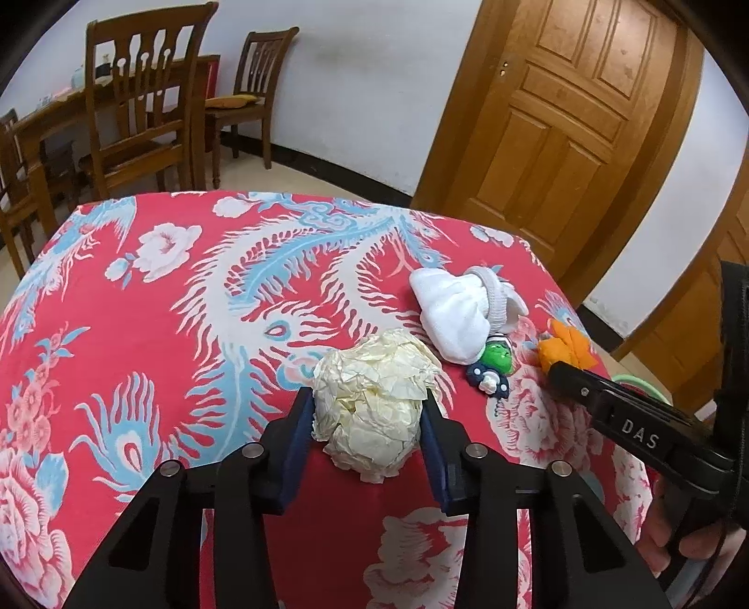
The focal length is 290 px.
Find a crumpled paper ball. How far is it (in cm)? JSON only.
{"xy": [374, 403], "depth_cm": 9.4}
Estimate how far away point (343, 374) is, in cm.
9.8
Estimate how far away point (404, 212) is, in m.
0.290
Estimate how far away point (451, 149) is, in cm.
110.4
